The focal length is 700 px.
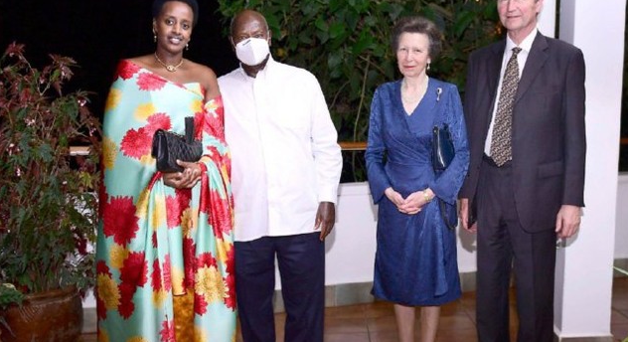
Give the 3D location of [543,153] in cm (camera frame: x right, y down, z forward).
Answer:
(90, -7, 273)

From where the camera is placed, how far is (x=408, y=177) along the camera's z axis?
2.88 meters

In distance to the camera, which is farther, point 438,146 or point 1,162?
point 1,162

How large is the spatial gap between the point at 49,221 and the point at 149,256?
1.06 m

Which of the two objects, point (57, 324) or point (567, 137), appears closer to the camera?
point (567, 137)

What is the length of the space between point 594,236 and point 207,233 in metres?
1.84

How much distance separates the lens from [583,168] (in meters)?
2.74

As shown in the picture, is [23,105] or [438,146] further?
[23,105]

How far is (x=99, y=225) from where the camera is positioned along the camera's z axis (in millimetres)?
2607

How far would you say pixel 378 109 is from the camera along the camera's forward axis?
9.90ft

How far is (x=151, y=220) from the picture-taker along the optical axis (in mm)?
2559

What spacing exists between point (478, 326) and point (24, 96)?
2329mm

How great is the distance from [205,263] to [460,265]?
2.60 metres

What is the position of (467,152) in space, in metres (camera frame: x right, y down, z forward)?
(0.63, -0.08, 2.86)

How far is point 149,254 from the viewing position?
2.54 meters

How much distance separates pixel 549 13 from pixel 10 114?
2.61m

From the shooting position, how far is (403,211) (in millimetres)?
2875

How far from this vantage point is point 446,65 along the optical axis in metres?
4.89

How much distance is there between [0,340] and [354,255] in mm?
2176

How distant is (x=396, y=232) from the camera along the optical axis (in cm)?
292

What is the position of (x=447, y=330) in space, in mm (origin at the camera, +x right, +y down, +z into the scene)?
(762, 910, 3970)
